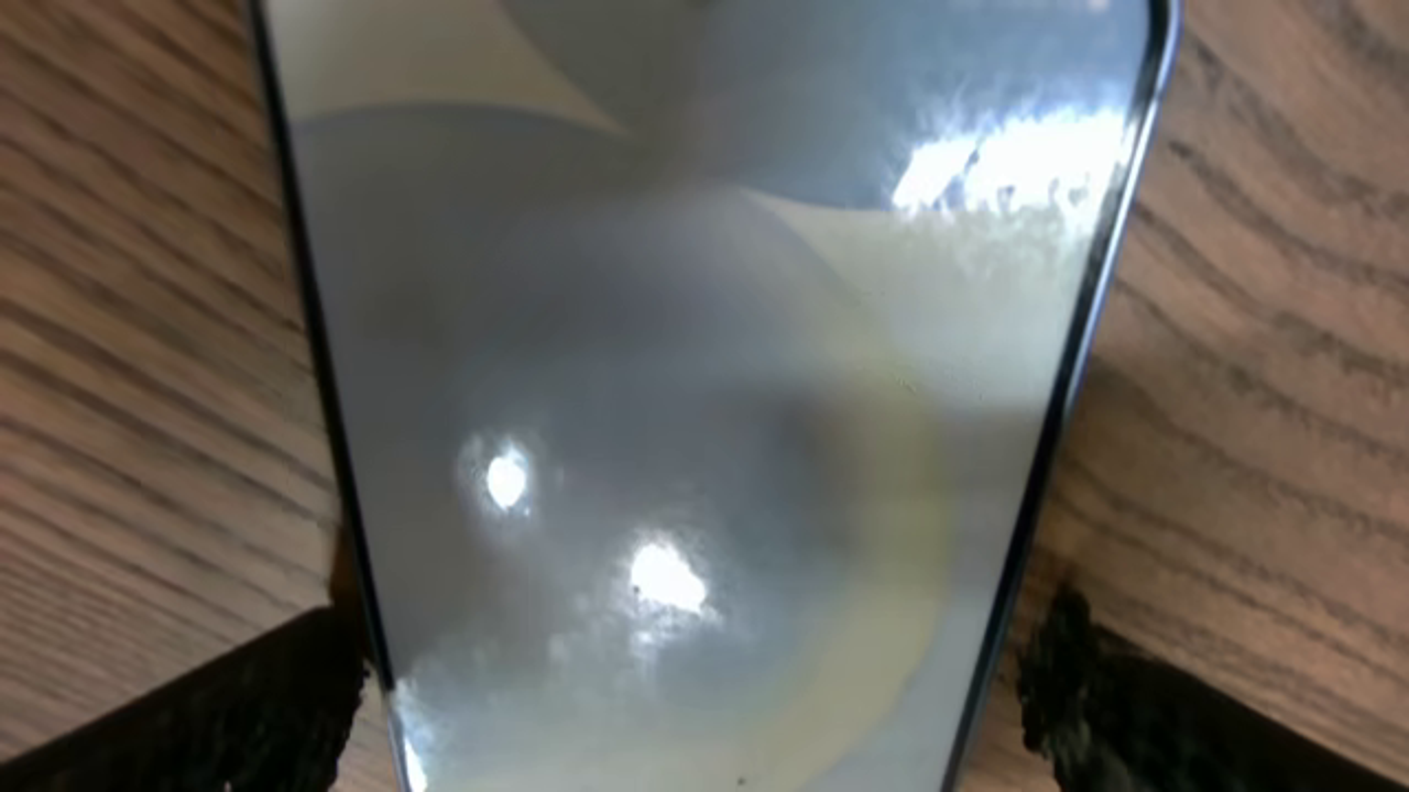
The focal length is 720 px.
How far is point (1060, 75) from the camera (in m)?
0.065
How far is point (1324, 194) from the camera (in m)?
0.069
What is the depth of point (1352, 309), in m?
0.074
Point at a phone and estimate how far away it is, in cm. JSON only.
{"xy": [707, 232], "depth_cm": 7.2}
